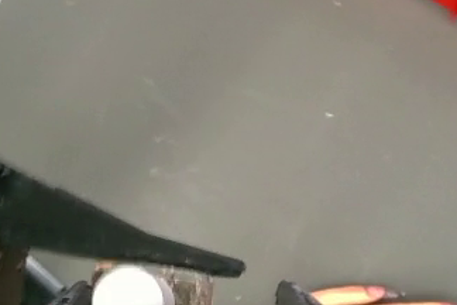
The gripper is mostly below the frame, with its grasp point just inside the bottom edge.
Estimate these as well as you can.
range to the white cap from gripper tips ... 0.03 metres.
